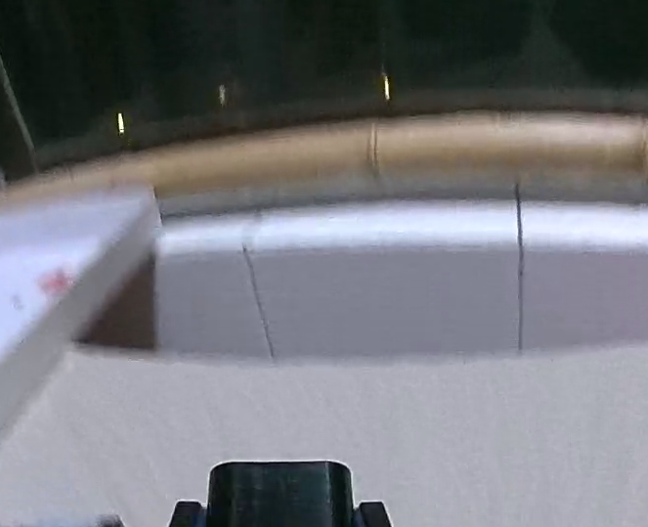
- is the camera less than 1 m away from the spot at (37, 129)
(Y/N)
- Y.
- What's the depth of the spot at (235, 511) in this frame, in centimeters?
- Around 10.3 cm.
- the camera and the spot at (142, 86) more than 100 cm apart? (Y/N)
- N.
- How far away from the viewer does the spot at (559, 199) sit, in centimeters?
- Around 40.8 cm.
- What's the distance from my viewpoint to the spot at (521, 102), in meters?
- Around 0.434 m.
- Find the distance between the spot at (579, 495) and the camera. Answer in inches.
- Around 8.0 in.
